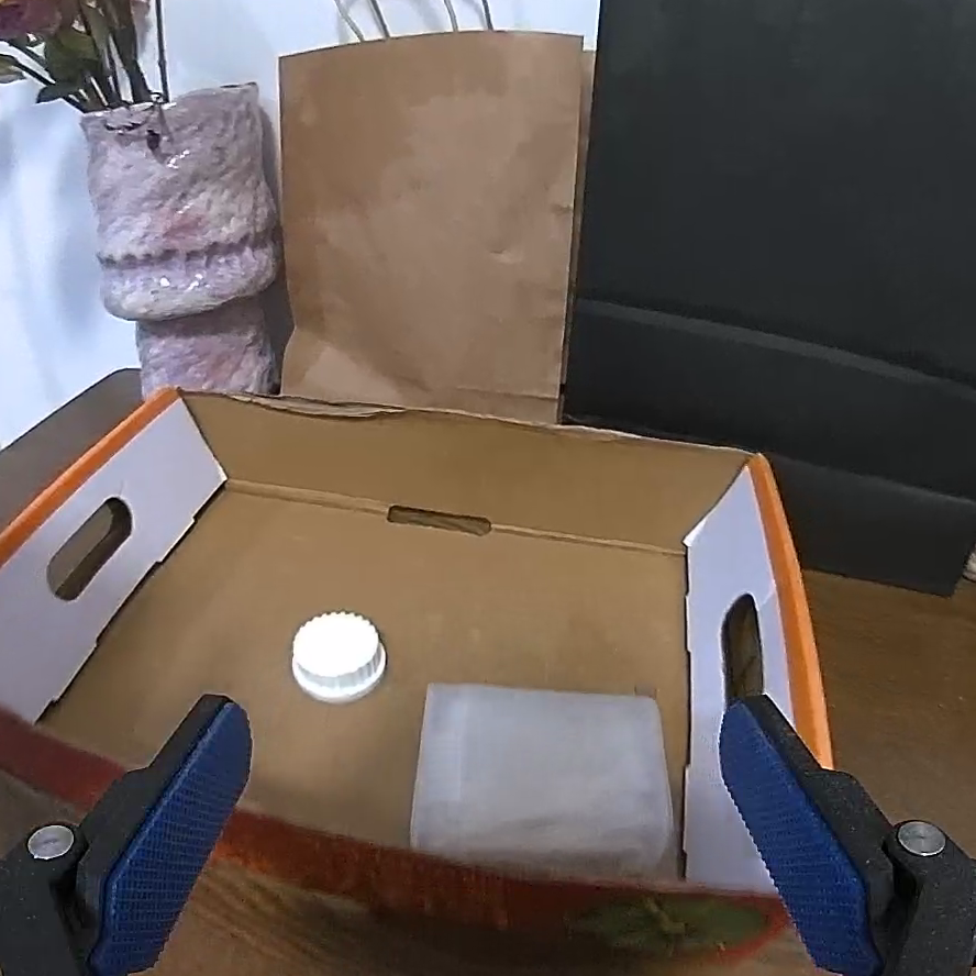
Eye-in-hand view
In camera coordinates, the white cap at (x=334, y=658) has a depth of 10.7 inches.
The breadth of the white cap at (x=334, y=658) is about 1.5 inches.
